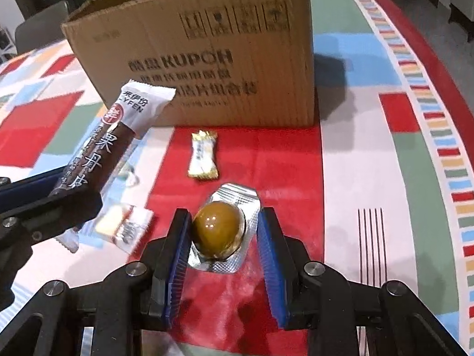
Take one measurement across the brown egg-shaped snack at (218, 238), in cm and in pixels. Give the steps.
Real size ~ 2.6 cm
Endpoints: (218, 201), (218, 260)
Apparent size = 260 - 201 = 59 px
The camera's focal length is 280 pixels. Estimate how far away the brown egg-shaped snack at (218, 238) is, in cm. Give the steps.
Depth = focal length * real size / apparent size = 280 * 2.6 / 59 = 12.3 cm
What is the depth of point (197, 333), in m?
0.161
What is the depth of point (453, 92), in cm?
24.3
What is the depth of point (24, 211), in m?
0.097
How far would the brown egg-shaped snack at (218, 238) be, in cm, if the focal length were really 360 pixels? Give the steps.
Depth = focal length * real size / apparent size = 360 * 2.6 / 59 = 15.9 cm
